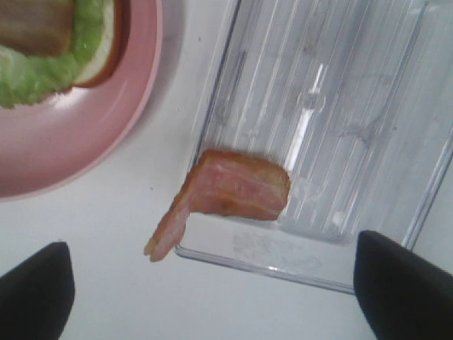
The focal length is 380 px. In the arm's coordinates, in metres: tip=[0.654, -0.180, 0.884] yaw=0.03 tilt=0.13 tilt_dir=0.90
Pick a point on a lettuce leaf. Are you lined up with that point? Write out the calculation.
Lettuce leaf: at (4, 78)
Going straight down, the gripper lands at: (194, 188)
Error right in the picture ~ -0.097 m
Error up in the picture ~ 0.050 m
Picture right, in the arm's axes = (cos(yaw), sin(yaw)) = (cos(0.03), sin(0.03)) = (1.000, 0.030)
Picture up, in the arm's axes = (-sin(yaw), cos(yaw)) = (-0.030, 1.000)
Move = error right * picture right + error up * picture up = -0.097 * (1.000, 0.030) + 0.050 * (-0.030, 1.000) = (-0.099, 0.047) m
Goal = tip + move = (0.654, -0.180) + (-0.099, 0.047) = (0.555, -0.133) m
Length of the move = sqrt((-0.099)**2 + 0.047**2) = 0.110 m
Lined up (within 0.02 m)? 0.110 >= 0.02, so no
